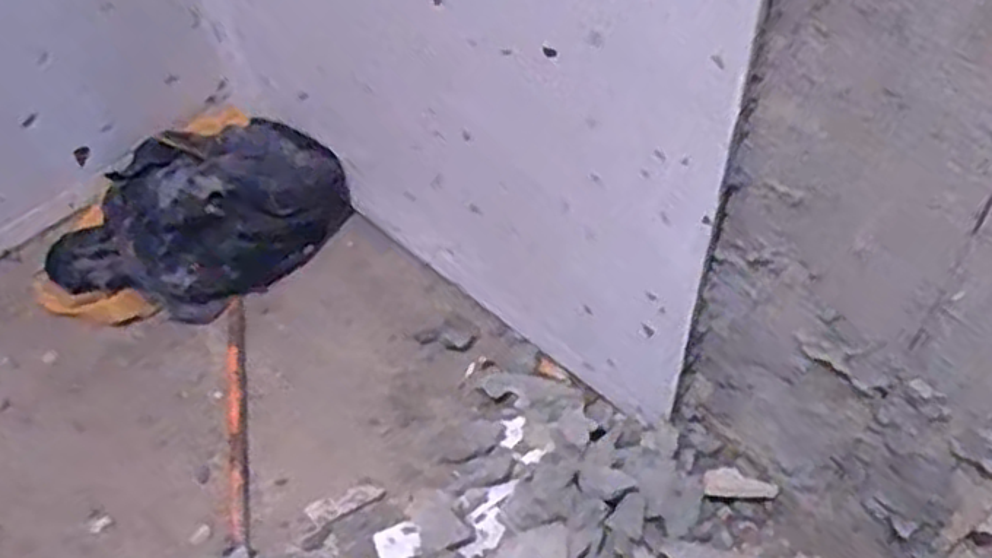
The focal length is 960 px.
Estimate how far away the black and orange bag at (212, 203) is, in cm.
91.1
